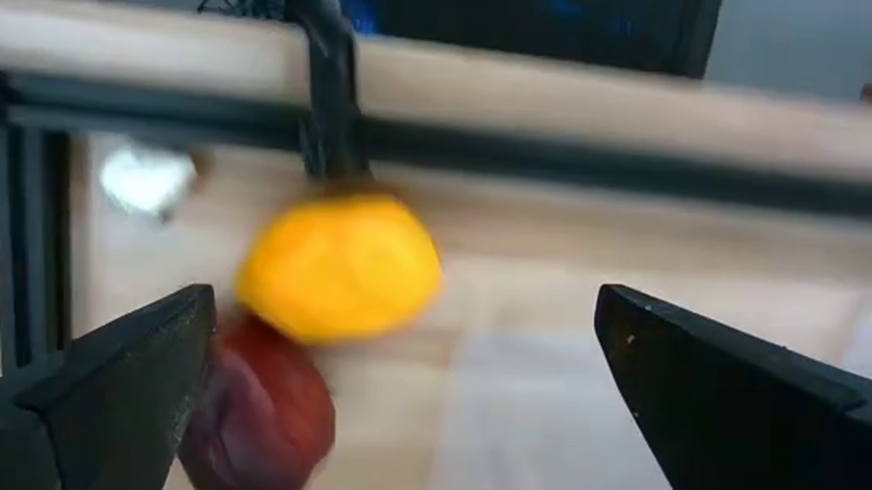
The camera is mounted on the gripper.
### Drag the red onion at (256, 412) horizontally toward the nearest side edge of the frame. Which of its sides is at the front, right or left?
left

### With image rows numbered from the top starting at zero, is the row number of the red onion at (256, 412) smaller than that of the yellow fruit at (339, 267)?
no

